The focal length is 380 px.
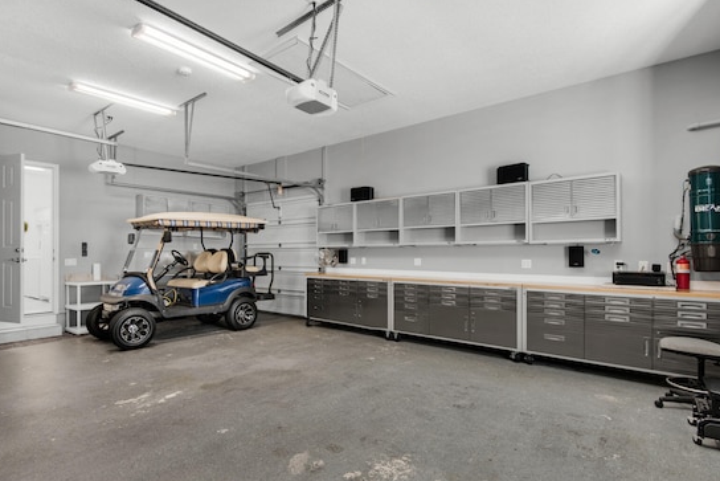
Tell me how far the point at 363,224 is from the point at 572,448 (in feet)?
15.7

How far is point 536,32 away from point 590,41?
692 millimetres

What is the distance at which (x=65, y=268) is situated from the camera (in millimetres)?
6787

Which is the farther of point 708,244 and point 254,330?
point 254,330

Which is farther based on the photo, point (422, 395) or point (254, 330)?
point (254, 330)

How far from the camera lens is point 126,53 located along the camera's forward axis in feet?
13.1

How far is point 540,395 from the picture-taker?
375cm

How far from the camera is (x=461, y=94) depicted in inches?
211

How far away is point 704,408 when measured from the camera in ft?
9.93

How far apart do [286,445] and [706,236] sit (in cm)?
441

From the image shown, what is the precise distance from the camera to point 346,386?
393 cm

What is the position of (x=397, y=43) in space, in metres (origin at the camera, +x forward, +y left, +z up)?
(3.96, -0.38, 2.02)

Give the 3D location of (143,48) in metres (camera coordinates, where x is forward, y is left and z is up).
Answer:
(3.91, 2.24, 1.98)

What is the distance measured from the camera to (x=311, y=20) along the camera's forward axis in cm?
351

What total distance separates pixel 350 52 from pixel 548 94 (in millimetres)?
2970

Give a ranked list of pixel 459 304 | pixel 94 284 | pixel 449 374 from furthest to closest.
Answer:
pixel 94 284
pixel 459 304
pixel 449 374

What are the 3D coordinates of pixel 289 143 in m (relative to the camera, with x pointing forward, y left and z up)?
(7.71, 1.44, 1.95)

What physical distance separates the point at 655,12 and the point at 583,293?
2824 mm

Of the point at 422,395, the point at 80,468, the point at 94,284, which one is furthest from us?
the point at 94,284

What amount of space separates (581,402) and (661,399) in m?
0.66

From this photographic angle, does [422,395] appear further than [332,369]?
No

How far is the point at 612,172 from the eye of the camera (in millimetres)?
4650

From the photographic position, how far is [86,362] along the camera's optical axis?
472cm
